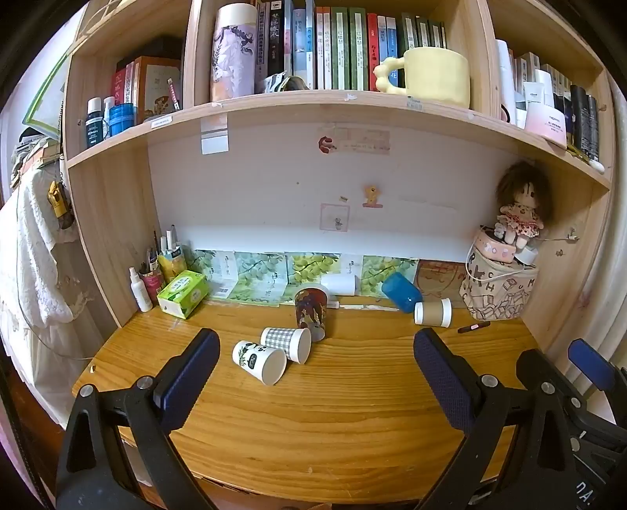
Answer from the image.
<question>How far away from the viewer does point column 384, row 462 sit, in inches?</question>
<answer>10.2 in</answer>
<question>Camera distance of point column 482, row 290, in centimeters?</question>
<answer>49.7 cm</answer>
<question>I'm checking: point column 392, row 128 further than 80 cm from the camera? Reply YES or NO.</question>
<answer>NO</answer>
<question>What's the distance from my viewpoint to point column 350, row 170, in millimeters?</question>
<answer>530 mm</answer>
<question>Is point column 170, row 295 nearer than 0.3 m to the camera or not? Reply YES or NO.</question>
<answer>NO</answer>
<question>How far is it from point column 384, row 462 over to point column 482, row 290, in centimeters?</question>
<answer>46.0 cm</answer>
